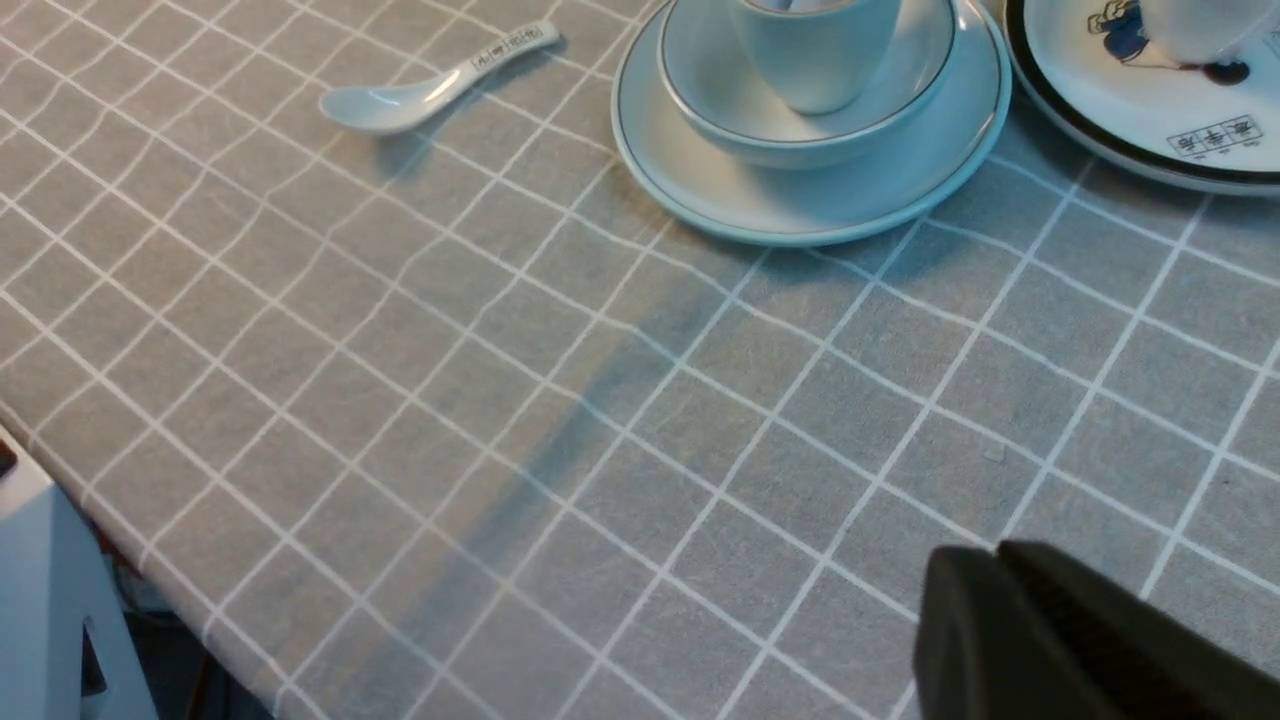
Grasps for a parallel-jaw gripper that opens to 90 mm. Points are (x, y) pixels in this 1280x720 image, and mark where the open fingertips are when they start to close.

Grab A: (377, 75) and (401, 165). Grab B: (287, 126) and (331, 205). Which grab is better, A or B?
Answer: A

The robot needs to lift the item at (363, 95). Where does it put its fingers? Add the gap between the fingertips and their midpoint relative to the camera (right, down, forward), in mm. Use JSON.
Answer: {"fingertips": [[379, 84], [393, 157]], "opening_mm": 55, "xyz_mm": [-143, -136, 481]}

